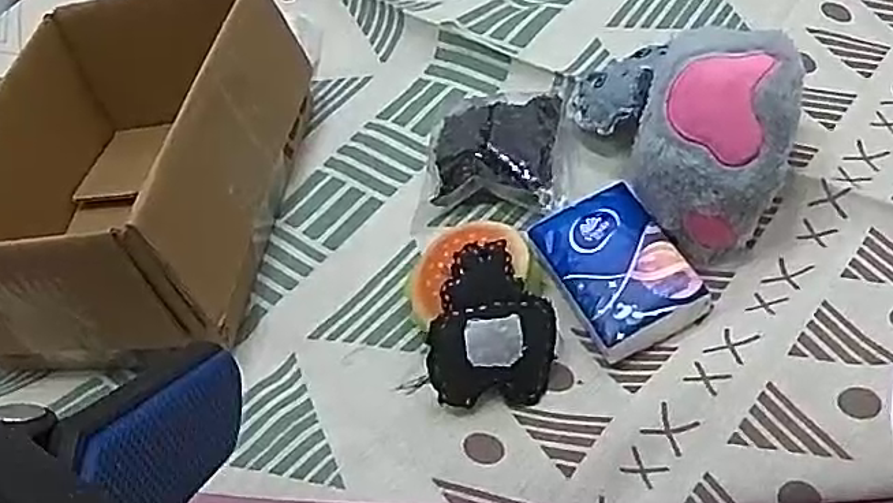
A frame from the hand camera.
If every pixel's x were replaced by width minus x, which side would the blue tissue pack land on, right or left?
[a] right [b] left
b
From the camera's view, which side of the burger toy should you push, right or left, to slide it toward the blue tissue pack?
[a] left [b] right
a
